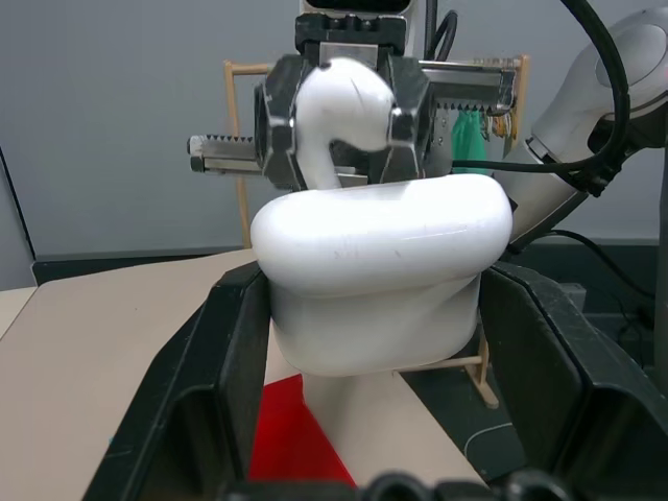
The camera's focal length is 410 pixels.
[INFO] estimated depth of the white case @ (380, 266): 8 centimeters
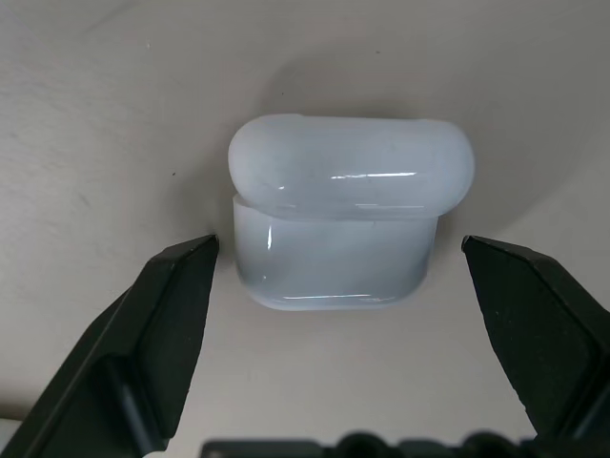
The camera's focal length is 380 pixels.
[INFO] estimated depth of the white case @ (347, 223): 8 centimeters
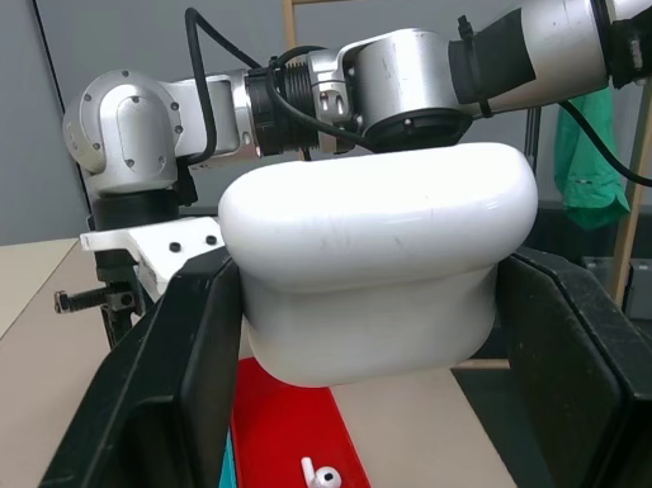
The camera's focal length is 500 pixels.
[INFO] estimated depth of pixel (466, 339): 10 centimeters
